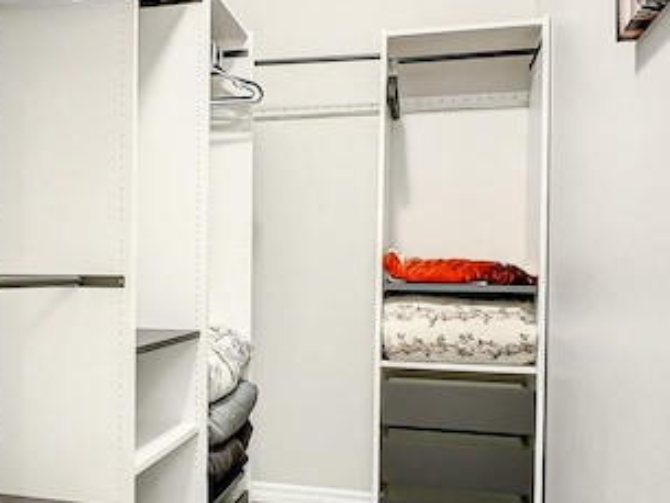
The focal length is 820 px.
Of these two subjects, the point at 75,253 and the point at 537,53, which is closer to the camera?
the point at 75,253

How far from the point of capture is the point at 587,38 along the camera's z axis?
91.5 inches

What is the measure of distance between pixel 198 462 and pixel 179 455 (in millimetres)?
64

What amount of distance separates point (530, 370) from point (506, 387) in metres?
0.11

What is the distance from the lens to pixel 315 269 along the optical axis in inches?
143

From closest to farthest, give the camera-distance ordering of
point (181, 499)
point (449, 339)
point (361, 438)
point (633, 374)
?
1. point (633, 374)
2. point (181, 499)
3. point (449, 339)
4. point (361, 438)

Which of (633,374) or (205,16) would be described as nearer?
(633,374)

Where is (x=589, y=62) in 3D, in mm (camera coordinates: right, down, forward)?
(640, -483, 2283)

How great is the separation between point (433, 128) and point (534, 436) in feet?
4.43

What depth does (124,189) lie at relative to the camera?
186cm

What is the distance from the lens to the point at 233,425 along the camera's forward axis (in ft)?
8.95

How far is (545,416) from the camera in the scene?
2977 millimetres

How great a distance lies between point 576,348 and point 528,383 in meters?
0.70

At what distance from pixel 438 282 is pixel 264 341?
0.95 m

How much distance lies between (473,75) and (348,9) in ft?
2.07

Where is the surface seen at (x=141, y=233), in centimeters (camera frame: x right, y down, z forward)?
(-61, -6, 251)

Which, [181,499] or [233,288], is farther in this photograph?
[233,288]

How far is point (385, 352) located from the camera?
122 inches

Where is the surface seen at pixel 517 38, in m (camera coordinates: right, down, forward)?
(0.65, -0.78, 3.24)

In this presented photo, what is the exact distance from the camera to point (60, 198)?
1887 mm

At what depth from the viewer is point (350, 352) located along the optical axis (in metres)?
3.60

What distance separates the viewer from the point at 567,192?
2632mm

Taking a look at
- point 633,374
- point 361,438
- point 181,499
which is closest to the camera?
point 633,374
